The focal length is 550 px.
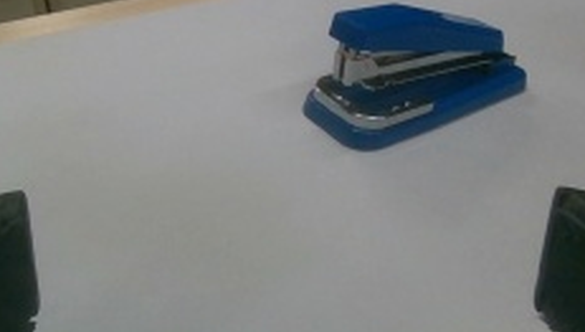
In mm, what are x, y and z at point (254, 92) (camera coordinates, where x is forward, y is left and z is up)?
(330, 23, 44)

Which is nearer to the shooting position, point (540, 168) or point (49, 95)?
point (540, 168)

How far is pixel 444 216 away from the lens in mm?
248

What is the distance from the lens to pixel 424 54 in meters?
0.307

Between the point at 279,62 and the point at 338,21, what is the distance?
95 millimetres

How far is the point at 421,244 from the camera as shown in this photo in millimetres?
232

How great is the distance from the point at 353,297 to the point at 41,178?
0.507 feet

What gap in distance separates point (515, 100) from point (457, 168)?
0.086 metres

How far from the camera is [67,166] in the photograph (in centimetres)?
26.1

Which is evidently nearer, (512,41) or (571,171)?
(571,171)

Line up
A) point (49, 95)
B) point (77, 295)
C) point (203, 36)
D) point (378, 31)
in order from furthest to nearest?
point (203, 36) > point (49, 95) > point (378, 31) > point (77, 295)

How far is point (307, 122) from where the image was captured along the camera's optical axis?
0.998ft

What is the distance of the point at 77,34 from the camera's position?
1.262ft

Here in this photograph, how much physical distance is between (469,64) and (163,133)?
0.176 m

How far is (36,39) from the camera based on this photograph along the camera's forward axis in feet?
1.234

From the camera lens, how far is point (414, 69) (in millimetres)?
307

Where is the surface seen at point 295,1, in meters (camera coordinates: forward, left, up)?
(0.454, -0.001, 0.134)

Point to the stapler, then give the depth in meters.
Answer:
[416, 74], 0.303 meters
